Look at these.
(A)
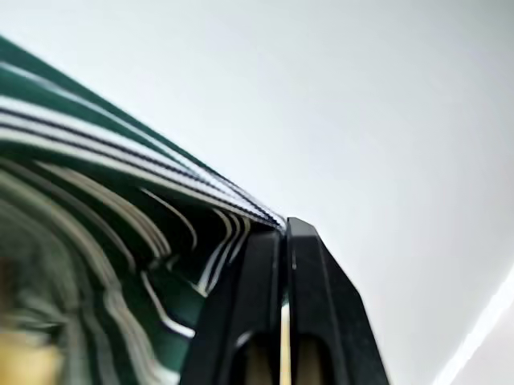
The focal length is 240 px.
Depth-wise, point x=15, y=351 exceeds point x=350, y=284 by 13.8 cm.
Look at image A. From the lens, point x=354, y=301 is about 6.4 cm away.
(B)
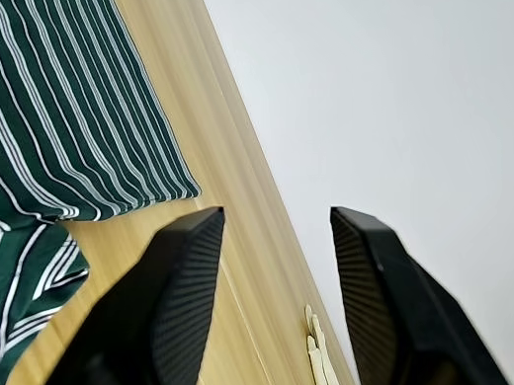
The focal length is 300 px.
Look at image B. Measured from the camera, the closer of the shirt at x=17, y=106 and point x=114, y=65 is the shirt at x=17, y=106.
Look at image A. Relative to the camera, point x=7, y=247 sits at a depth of 20.3 cm.
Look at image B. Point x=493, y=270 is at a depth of 63.9 cm.
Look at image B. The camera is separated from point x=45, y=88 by 21.2 cm.
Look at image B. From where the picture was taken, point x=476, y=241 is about 63.7 cm away.
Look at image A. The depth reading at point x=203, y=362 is 5.6 cm.
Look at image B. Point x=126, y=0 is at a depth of 37.8 cm.
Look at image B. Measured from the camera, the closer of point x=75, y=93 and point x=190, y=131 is point x=75, y=93.
